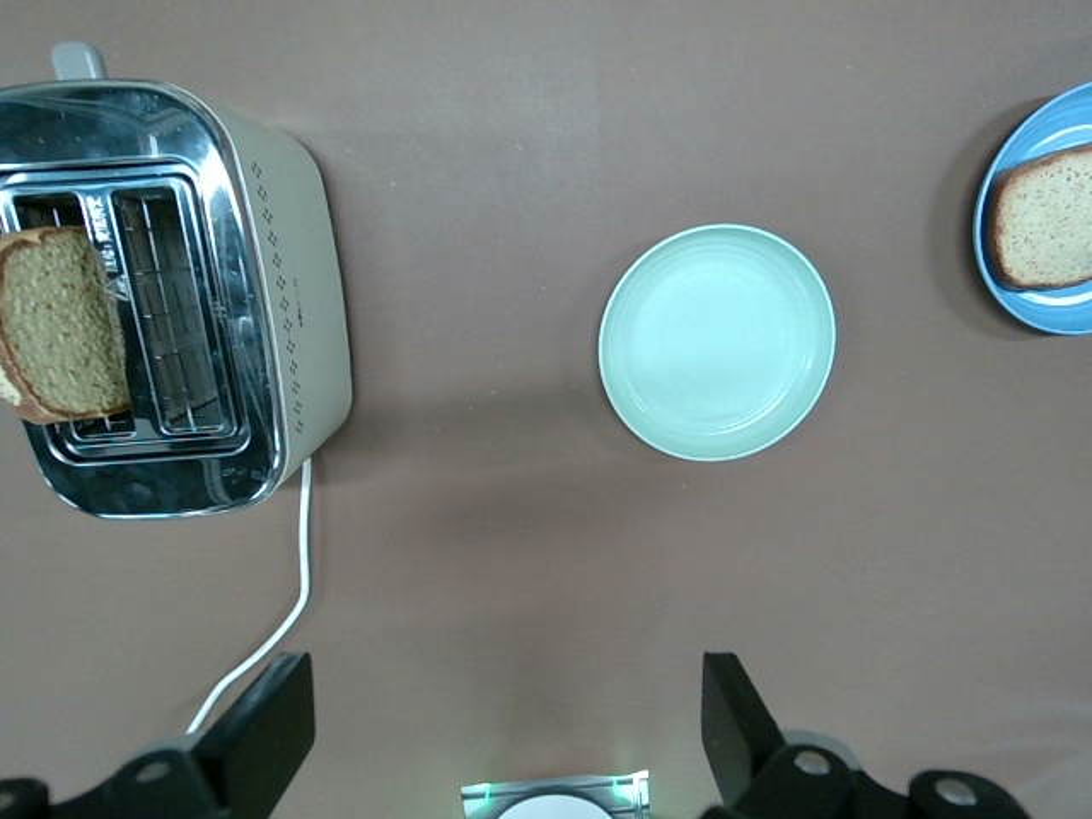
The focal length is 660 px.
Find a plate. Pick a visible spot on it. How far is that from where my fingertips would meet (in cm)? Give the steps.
Where the fingertips would meet: at (510, 667), depth ≈ 16.4 cm
Plate: at (719, 319), depth ≈ 56.1 cm
Ahead = object depth − fingertip depth = 56.1 − 16.4 = 39.7 cm
Right of the fingertips ≈ 15.3 cm
Down from the fingertips ≈ -14.5 cm
Total distance = √(ahead² + right² + down²) = √(39.7² + 15.3² + (-14.5)²) = 44.9 cm
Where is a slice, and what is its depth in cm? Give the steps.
Location: (62, 348)
Edges: (47, 227), (67, 420)
Apparent size = √((67 − 47)² + (420 − 227)²) = 194 px
Real size ≈ 10.5 cm
Depth = focal length × real size / apparent size = 660 × 10.5 / 194 = 35.7 cm
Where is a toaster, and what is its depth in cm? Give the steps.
Location: (198, 203)
Edges: (149, 83), (203, 514)
Apparent size = √((203 − 149)² + (514 − 83)²) = 434 px
Real size ≈ 24.4 cm
Depth = focal length × real size / apparent size = 660 × 24.4 / 434 = 37.1 cm
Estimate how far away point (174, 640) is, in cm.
62.5
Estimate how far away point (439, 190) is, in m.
0.533
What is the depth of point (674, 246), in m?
0.539
